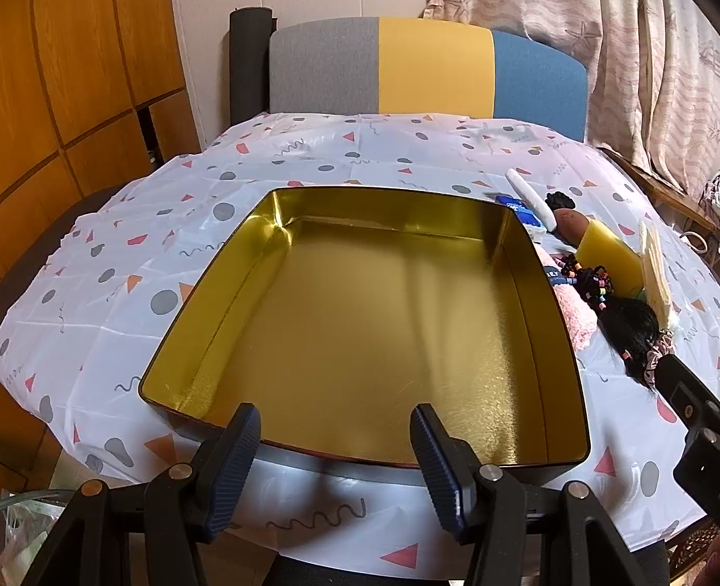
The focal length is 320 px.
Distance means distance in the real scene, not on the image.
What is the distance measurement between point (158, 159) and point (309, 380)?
50.69 inches

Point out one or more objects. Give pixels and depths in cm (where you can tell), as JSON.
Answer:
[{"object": "pink towel", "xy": [578, 319], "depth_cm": 22.8}, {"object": "yellow sponge", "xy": [606, 257]}, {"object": "gold tin", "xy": [368, 455]}, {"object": "patterned tablecloth", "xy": [109, 252], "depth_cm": 37.0}]

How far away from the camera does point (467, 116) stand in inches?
35.17

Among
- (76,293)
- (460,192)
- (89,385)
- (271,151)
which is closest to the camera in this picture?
(89,385)

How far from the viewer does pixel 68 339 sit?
0.811ft

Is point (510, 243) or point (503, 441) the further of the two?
point (510, 243)

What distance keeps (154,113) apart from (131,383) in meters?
1.227

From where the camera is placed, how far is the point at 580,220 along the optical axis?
363mm

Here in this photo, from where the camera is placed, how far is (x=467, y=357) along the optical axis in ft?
0.783

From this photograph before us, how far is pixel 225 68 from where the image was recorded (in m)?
1.063

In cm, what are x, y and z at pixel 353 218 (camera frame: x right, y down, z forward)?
(-0.6, -8.6, 36.3)

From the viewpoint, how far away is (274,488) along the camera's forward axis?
16.8cm

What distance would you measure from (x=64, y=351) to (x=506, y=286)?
48.1cm

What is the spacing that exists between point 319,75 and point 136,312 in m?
0.974

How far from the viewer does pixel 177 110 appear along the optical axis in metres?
1.067

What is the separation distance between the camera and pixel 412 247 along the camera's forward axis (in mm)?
340

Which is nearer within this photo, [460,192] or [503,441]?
[503,441]

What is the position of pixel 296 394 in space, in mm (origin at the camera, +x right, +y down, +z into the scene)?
(-45, 72, 215)
